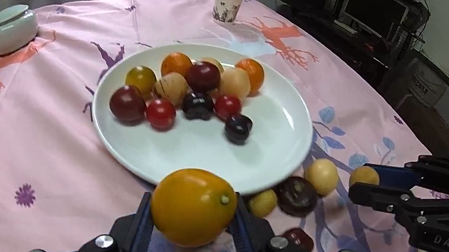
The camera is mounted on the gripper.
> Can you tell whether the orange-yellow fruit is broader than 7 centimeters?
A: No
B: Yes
A
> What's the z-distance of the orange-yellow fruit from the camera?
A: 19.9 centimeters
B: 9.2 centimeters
B
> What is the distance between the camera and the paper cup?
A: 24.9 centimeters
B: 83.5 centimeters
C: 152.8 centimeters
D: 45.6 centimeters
D
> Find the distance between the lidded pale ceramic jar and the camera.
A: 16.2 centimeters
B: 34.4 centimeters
B
